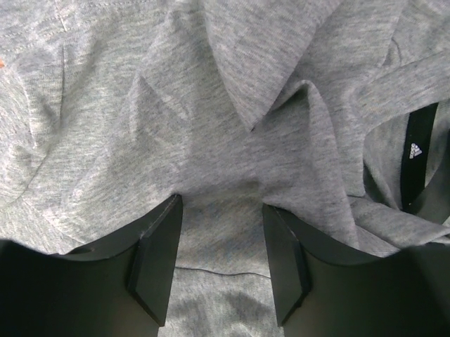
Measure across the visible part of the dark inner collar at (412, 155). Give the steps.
Physical size ≈ 1.0 cm
Edge pixels: (403, 154), (426, 157)
Apparent size = √((426 - 403)² + (157 - 154)²) = 23 px
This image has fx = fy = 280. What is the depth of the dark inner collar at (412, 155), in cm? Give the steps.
Depth = focal length · physical size / apparent size = 280 · 1.0 / 23 = 12.2 cm
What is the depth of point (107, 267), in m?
0.058
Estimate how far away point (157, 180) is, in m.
0.149
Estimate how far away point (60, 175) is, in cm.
16.1
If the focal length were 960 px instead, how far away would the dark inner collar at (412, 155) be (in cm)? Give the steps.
Depth = focal length · physical size / apparent size = 960 · 1.0 / 23 = 41.7 cm
